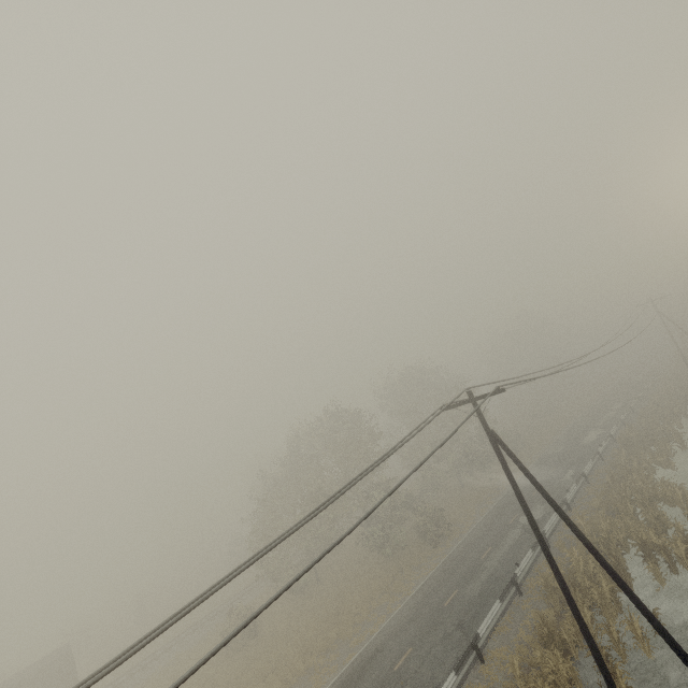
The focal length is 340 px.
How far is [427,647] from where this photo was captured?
1878 cm

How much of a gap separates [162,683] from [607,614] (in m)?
32.3

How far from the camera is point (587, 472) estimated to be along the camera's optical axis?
31.9m

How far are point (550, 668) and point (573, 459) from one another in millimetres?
27784

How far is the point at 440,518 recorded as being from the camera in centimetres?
3112

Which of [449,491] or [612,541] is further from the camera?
[449,491]

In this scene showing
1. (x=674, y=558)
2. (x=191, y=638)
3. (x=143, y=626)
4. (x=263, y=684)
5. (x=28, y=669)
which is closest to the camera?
(x=674, y=558)

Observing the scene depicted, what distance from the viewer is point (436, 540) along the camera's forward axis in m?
29.9

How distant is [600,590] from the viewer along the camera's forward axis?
16453 millimetres

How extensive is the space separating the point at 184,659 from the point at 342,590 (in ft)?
48.5

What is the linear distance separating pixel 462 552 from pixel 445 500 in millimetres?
14280

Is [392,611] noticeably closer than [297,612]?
Yes

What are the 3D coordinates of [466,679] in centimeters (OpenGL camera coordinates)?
(570, -1570, -1608)

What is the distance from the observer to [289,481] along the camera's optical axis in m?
32.9

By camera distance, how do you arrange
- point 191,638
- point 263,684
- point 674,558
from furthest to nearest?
1. point 191,638
2. point 263,684
3. point 674,558
